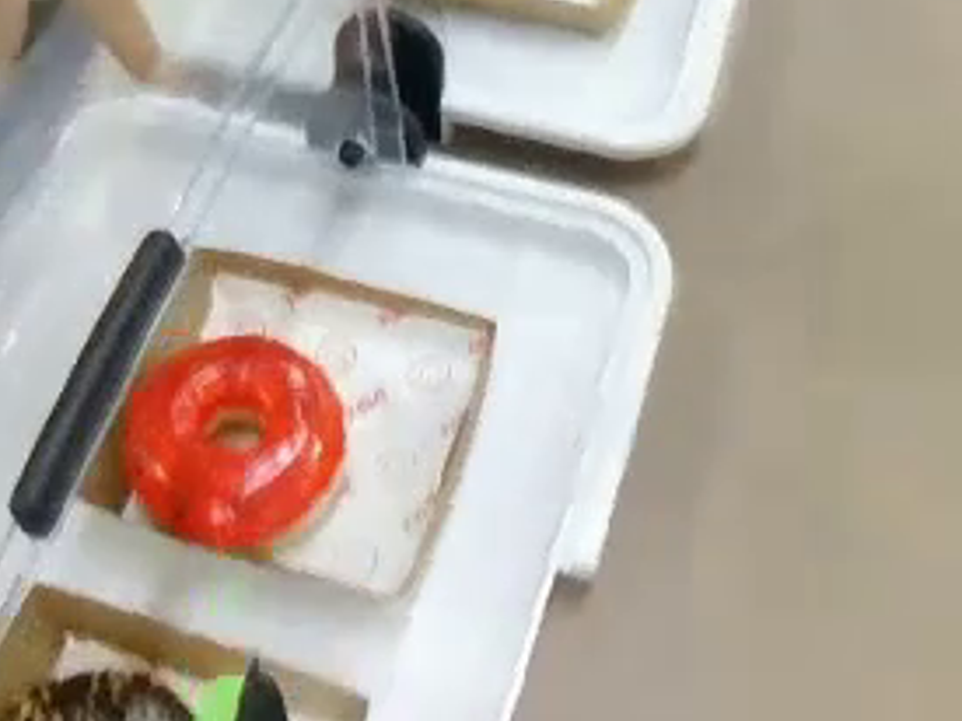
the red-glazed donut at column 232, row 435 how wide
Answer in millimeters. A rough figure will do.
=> 88 millimeters
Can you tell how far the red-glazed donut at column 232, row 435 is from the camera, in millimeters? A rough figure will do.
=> 511 millimeters
